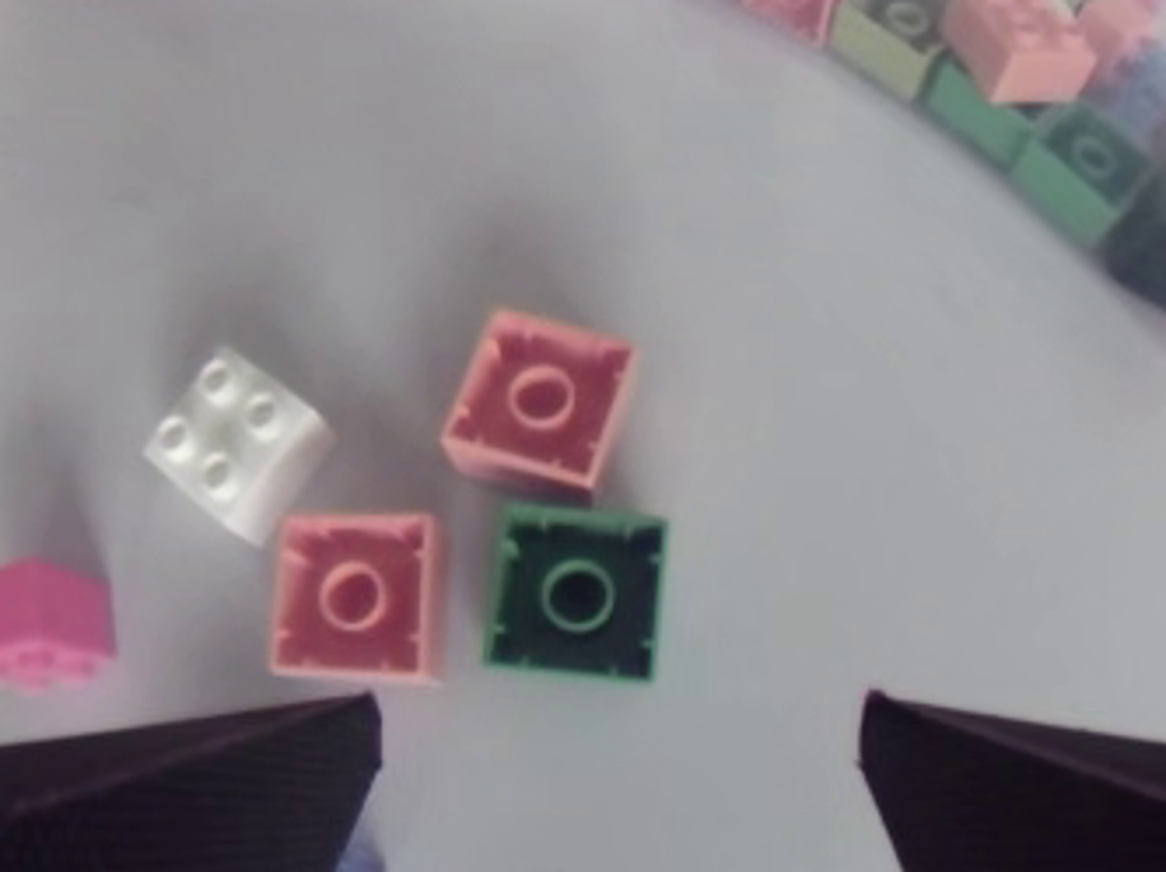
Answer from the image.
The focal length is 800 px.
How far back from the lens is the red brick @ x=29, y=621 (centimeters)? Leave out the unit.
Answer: 13.1
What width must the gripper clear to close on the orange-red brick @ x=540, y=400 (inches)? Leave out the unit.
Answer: 1.3
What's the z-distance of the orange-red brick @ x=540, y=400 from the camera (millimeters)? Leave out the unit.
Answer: 161
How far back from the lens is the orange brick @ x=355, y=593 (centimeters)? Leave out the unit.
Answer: 14.9
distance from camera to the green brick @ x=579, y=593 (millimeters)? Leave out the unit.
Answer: 149
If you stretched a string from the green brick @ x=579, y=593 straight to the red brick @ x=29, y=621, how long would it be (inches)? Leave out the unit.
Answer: 4.6
